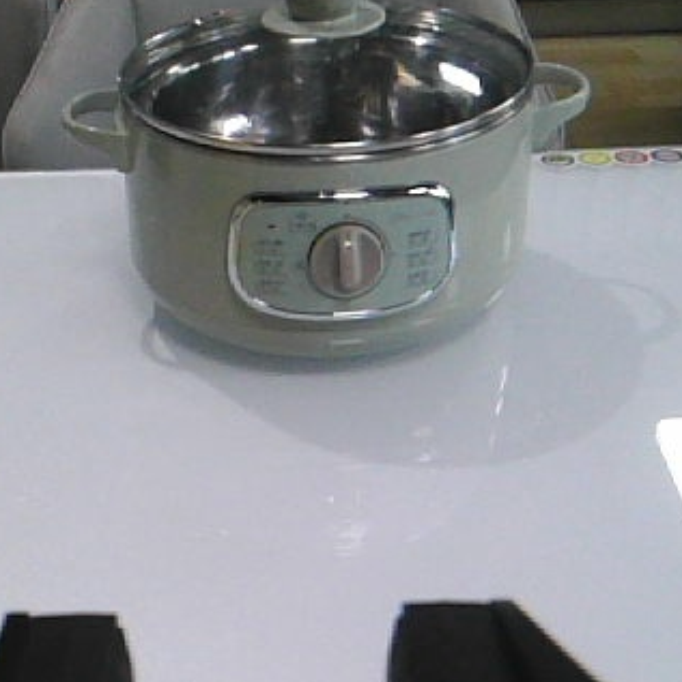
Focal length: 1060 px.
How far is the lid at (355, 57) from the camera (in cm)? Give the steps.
Real size ≈ 23.7 cm
Edges: (130, 57), (530, 57)
Size in the image = 530 - 130 = 400 px
Distance from the camera = focal length * real size / size in the image = 1060 * 23.7 / 400 = 62.8 cm
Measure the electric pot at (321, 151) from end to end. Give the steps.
Real size ≈ 25.6 cm
Edges: (118, 77), (519, 255)
Size in the image = sqrt((519 - 118)^2 + (255 - 77)^2) = 439 px
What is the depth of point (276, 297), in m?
0.57
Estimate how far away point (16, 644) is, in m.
0.11
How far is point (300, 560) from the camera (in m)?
0.50
